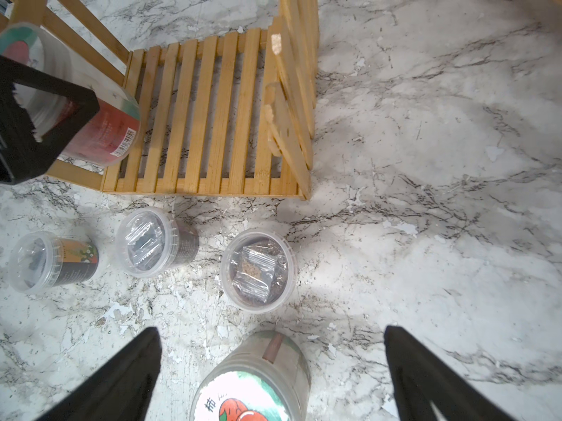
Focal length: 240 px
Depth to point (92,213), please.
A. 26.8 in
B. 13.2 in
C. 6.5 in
B
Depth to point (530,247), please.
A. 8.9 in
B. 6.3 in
A
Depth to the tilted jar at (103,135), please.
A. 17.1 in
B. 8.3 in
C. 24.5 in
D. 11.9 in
B
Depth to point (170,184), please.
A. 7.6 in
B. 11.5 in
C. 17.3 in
B
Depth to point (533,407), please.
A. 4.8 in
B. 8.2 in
B
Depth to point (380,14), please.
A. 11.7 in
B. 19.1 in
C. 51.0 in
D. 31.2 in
A
